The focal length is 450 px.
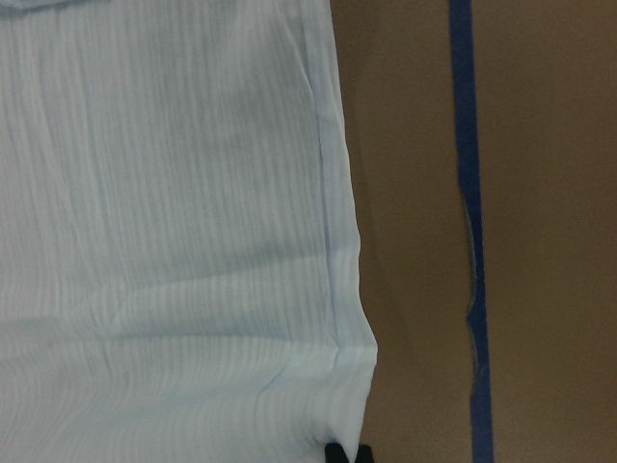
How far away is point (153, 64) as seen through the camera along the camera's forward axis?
0.733 ft

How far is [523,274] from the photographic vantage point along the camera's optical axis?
0.204 meters

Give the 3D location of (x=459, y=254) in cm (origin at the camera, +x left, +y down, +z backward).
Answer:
(-7.0, 1.1, -20.8)

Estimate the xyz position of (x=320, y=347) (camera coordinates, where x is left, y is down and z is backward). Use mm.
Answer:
(-5, 59, -222)

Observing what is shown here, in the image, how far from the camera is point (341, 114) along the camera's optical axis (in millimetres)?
210

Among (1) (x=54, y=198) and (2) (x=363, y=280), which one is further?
(1) (x=54, y=198)

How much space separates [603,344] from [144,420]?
0.224 m

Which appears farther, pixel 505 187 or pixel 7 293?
pixel 7 293

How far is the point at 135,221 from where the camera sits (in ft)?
0.762

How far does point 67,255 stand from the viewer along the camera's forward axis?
240mm

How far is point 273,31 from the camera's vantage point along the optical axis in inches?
8.25

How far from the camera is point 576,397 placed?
206 mm

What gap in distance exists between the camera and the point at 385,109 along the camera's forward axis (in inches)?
8.14

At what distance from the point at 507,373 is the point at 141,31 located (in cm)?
24.4

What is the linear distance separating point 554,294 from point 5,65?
30.0 cm

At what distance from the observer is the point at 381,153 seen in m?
0.209

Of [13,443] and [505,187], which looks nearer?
[505,187]

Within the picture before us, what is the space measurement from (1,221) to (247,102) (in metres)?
0.153

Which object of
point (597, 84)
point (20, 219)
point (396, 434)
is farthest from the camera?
point (20, 219)

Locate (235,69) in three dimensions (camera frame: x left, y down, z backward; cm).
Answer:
(3.6, -7.8, -21.6)

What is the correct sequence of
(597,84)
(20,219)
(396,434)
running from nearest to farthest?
(597,84) → (396,434) → (20,219)

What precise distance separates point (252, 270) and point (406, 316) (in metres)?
0.079

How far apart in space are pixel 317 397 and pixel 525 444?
0.111 metres
